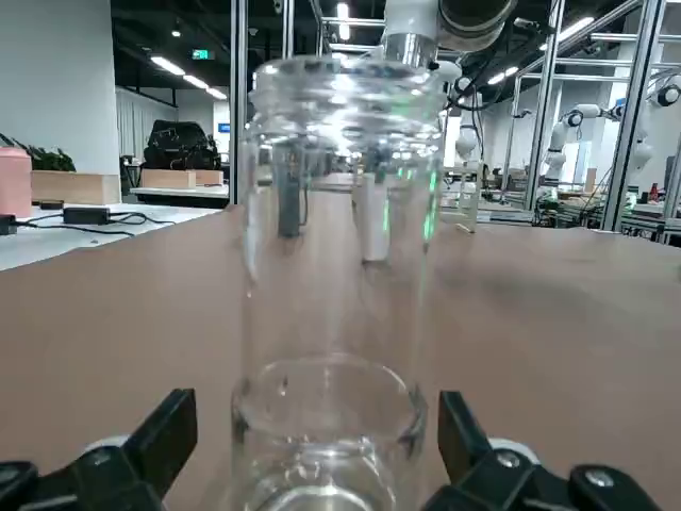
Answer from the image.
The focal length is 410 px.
Do you know how far the fingertips are from the bottle at column 330, row 407?

around 4.7 centimetres

